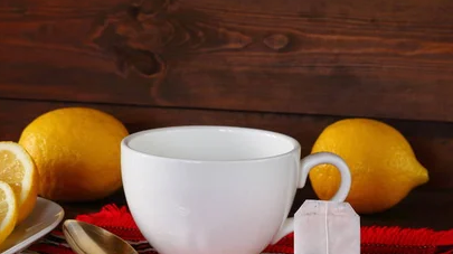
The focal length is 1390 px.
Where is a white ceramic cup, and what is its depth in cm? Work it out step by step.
Location: (215, 190)
Edge pixels: (125, 195), (349, 184)
Apparent span = √((349 - 125)² + (195 - 184)²) = 224 px
Real span ≈ 12.1 cm
Depth = focal length · real span / apparent span = 1390 · 12.1 / 224 = 75.1 cm
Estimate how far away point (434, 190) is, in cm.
99.4
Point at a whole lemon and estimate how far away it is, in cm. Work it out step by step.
Location: (368, 165)
Edge pixels: (313, 146), (426, 181)
Apparent span = √((426 - 313)² + (181 - 146)²) = 118 px
Real span ≈ 7.6 cm
Depth = focal length · real span / apparent span = 1390 · 7.6 / 118 = 89.5 cm
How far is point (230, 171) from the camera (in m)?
0.729
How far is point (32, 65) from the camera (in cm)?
105.5
